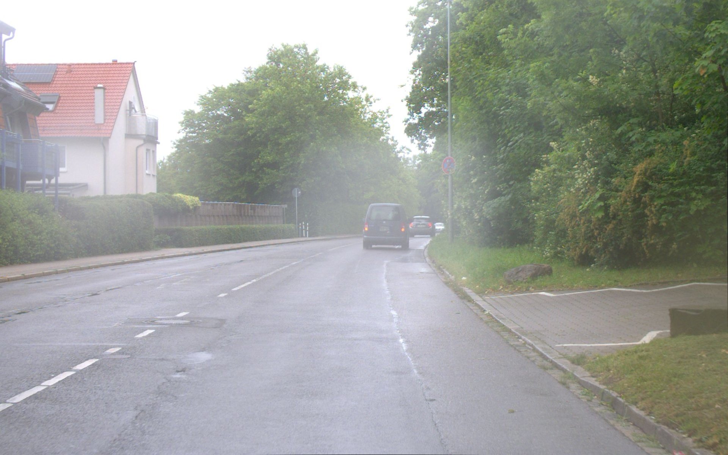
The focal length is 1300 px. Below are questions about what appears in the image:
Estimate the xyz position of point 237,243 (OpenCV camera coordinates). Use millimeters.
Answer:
(-6040, 991, 63048)

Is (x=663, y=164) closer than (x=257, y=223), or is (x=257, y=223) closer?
(x=663, y=164)

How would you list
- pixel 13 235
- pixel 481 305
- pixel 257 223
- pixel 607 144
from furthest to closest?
pixel 257 223, pixel 13 235, pixel 607 144, pixel 481 305

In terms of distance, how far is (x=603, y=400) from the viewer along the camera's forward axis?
10652 mm

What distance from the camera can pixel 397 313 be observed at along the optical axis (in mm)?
18824

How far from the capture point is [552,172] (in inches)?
1174

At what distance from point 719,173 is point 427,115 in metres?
48.9

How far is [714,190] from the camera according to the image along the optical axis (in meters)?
20.8

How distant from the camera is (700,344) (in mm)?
12522

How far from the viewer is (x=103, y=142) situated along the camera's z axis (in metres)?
67.5

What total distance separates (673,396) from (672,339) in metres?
4.84

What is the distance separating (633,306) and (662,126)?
21.8 feet

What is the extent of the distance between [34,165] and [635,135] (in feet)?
98.1

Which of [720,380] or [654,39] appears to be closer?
[720,380]

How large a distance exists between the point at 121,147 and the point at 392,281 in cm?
4213

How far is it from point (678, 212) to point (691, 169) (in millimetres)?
732

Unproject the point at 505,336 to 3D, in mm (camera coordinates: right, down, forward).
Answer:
(1769, 1381, 15979)

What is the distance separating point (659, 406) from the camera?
9.23 metres

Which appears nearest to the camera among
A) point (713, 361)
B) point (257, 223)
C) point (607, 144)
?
point (713, 361)

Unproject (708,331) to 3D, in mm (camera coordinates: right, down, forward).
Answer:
(3457, 1075, 12960)

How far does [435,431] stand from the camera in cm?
907

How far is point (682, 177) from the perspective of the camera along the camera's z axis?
21298 mm

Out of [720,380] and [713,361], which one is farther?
[713,361]
